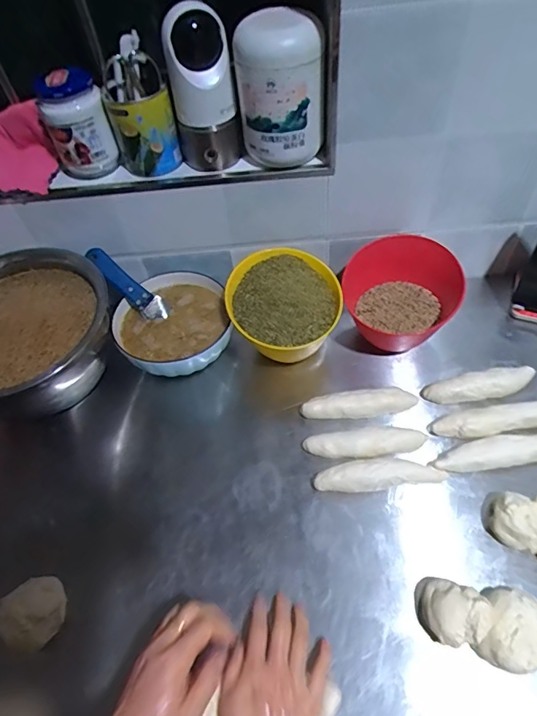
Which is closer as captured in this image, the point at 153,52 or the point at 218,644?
the point at 218,644

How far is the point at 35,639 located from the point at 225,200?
60.0 cm

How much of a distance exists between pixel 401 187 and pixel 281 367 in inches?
12.45

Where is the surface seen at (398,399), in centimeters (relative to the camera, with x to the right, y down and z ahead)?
(18.0, 5.8, 64.4)

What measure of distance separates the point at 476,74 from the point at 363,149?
0.146 metres

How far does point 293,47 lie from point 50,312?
485 mm

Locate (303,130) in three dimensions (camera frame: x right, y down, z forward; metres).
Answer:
(0.045, -0.288, 0.587)

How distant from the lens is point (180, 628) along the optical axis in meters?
0.430

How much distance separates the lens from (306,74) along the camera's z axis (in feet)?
1.767

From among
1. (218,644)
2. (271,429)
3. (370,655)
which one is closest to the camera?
(218,644)

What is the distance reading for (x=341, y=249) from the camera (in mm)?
740

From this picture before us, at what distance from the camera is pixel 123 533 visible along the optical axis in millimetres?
594

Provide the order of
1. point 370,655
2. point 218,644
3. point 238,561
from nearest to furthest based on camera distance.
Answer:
1. point 218,644
2. point 370,655
3. point 238,561

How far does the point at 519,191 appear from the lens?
66.3 cm

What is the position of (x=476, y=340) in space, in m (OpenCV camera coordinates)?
(0.321, -0.028, 0.713)

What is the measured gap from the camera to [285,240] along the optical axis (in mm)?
739

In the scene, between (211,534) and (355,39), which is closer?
(355,39)

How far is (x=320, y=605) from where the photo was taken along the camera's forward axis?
0.513 m

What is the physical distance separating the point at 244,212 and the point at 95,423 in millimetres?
404

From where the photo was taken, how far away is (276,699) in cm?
43.7

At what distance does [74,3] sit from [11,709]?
2.701ft

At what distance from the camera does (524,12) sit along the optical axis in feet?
1.623

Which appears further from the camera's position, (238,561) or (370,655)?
(238,561)
